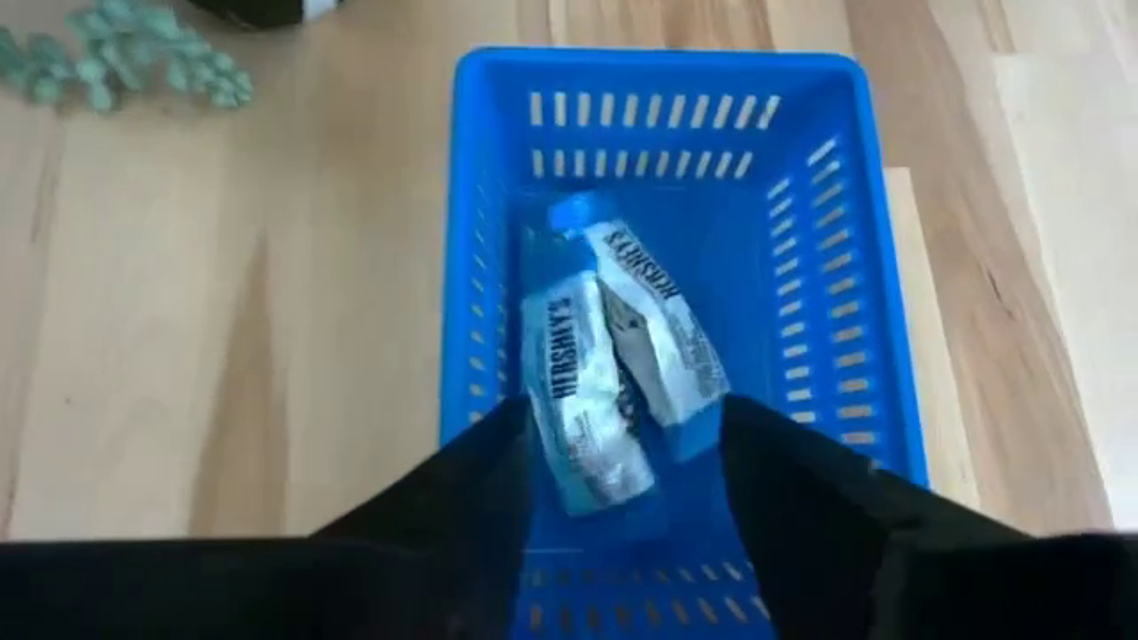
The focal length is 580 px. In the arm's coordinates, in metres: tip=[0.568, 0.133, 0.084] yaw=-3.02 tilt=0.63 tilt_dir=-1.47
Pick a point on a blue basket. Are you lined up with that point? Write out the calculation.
Blue basket: pixel (854, 267)
Where the gripper would land if lowered vertically: (613, 442)
Offset right in the picture ≈ 0.065 m
Offset up in the picture ≈ 0.045 m
Picture right, in the arm's axes = (cos(yaw), sin(yaw)) = (cos(-3.02), sin(-3.02)) = (-0.993, -0.121)
Picture up, in the arm's axes = (-sin(yaw), cos(yaw)) = (0.121, -0.993)
Move = offset right · picture right + offset up · picture up = 0.065 · (-0.993, -0.121) + 0.045 · (0.121, -0.993) = (-0.059, -0.053) m
New position = tip + move = (0.568, 0.133) + (-0.059, -0.053) = (0.509, 0.080) m
Distance to move = √((-0.059)² + (-0.053)²) = 0.079 m
Lined up (within 0.02 m)? 0.079 ≥ 0.02, so no
